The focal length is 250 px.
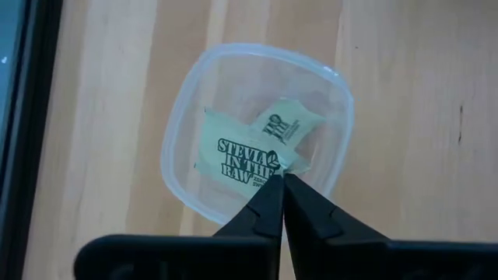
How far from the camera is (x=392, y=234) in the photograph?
15.2 cm

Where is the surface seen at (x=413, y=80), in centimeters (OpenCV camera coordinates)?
(10.0, -3.8, 15.4)

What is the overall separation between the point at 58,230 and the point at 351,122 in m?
0.250

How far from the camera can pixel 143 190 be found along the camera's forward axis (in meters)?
0.196

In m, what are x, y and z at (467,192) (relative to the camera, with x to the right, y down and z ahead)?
(0.125, 0.029, 0.144)

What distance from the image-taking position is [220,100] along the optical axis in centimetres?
17.7

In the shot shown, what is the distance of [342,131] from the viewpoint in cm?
15.6

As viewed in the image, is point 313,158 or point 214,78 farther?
point 214,78

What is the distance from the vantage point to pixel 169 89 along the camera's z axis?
19.6cm

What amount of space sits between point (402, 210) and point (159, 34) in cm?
21.4

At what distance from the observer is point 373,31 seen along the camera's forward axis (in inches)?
6.35

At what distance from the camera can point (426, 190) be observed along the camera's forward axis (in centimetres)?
14.9

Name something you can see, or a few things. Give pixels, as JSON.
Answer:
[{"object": "clear bin", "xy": [331, 93]}]

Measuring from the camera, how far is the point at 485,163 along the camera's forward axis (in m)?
0.142

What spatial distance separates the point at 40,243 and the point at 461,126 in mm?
329

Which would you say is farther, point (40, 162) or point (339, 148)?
point (40, 162)

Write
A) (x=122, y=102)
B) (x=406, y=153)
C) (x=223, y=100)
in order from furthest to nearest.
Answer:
1. (x=122, y=102)
2. (x=223, y=100)
3. (x=406, y=153)

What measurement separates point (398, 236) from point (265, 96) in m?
0.118
